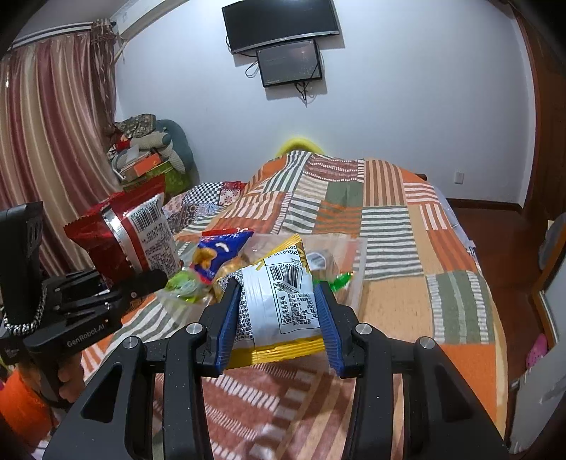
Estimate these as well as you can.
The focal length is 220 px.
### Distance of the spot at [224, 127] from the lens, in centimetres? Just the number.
147.7

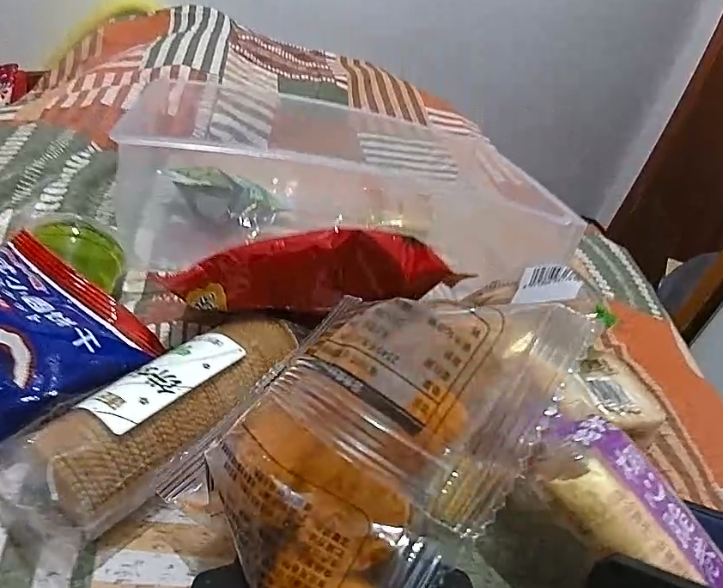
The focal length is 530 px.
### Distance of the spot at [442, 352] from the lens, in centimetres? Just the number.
9.6

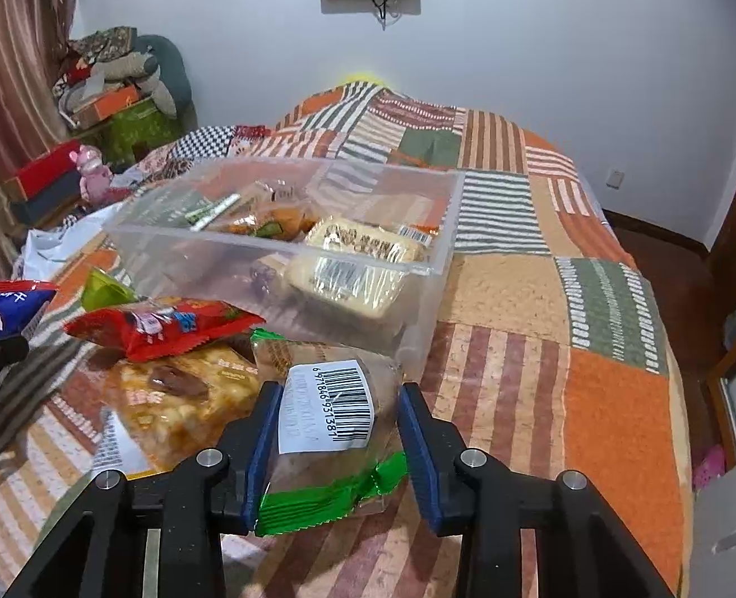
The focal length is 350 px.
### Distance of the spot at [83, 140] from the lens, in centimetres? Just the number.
108.8

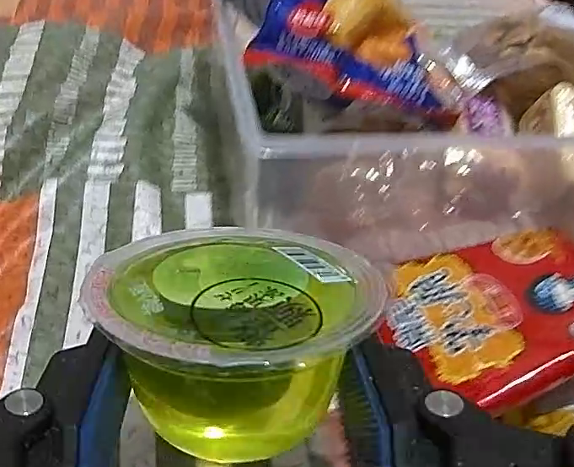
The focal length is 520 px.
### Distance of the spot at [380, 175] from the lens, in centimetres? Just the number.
16.2

